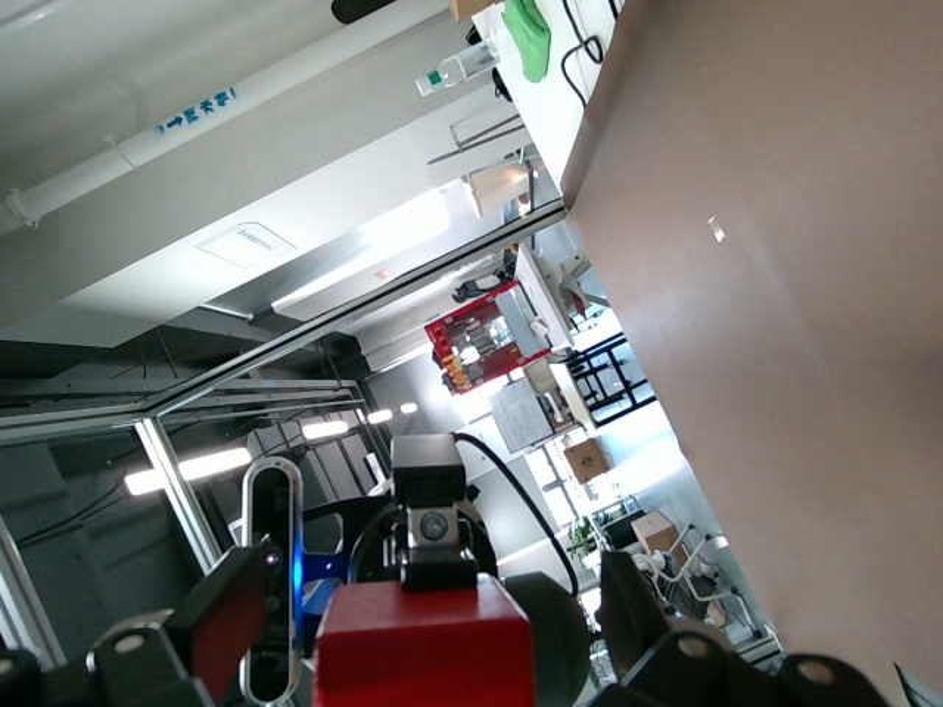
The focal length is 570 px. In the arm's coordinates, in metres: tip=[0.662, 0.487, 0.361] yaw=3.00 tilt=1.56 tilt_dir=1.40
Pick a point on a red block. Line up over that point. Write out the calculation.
Red block: at (394, 647)
Where the gripper would land: (437, 563)
Error right in the picture ≈ 0.014 m (measured in the arm's xy plane; from this camera angle, the point appears left of the landing spot)
Error up in the picture ≈ 0.005 m (measured in the arm's xy plane; from this camera angle, the point appears below the landing spot)
Picture right, in the arm's axes = (cos(yaw), sin(yaw)) = (cos(3.00), sin(3.00)) = (-0.990, 0.141)
Picture up, in the arm's axes = (-sin(yaw), cos(yaw)) = (-0.141, -0.990)
Move = error right * picture right + error up * picture up = 0.014 * (-0.990, 0.141) + 0.005 * (-0.141, -0.990) = (-0.015, -0.003) m
Target = tip + move = (0.662, 0.487) + (-0.015, -0.003) = (0.647, 0.484) m
Distance to move = sqrt((-0.015)^2 + (-0.003)^2) = 0.015 m
Lined up already (within 0.02 m)? 0.015 < 0.02, so yes
